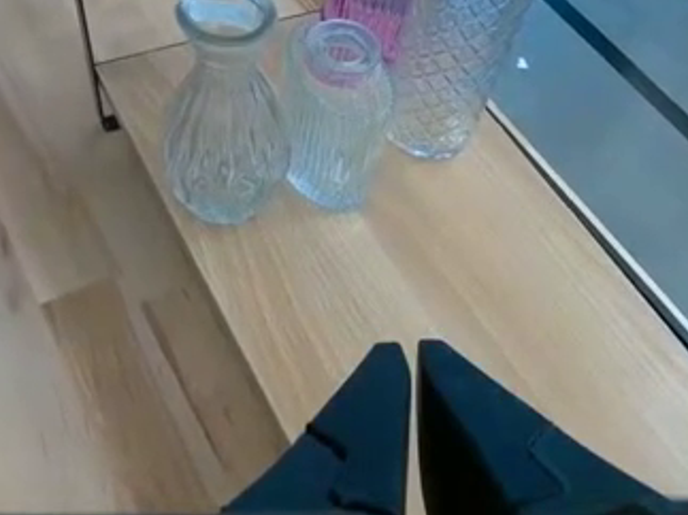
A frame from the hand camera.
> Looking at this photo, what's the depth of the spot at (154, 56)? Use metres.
0.393 m
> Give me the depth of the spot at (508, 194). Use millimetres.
376 mm
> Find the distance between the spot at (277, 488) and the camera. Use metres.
0.062 m
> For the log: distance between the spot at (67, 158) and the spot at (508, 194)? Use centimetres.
25.2 cm
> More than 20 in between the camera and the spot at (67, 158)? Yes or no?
No
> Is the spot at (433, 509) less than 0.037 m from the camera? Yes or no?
No
